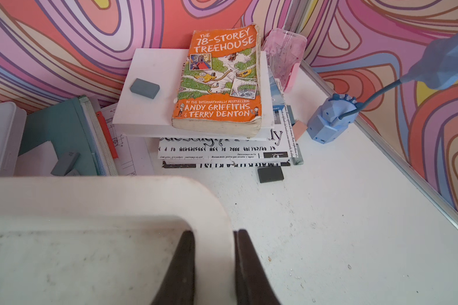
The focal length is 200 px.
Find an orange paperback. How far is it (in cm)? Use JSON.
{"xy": [220, 87], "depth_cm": 30.8}
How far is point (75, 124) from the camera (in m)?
0.383
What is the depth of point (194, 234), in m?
0.081
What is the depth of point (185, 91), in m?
0.307
